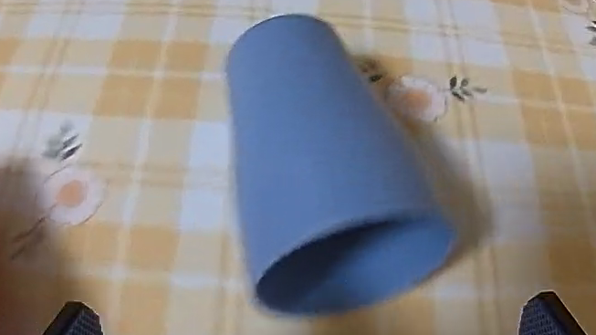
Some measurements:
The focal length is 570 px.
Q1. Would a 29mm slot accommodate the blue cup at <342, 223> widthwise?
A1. no

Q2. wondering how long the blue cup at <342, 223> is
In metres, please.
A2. 0.121

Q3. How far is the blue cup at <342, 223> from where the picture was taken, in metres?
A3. 0.162

